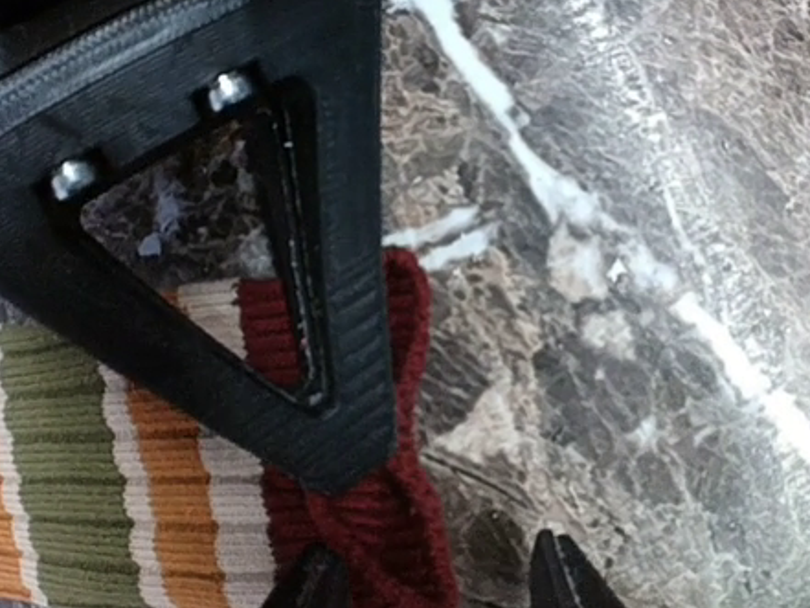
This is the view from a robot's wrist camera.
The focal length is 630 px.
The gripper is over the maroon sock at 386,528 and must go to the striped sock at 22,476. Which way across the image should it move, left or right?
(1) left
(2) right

(1)

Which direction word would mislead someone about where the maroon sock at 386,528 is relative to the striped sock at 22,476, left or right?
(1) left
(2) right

(1)

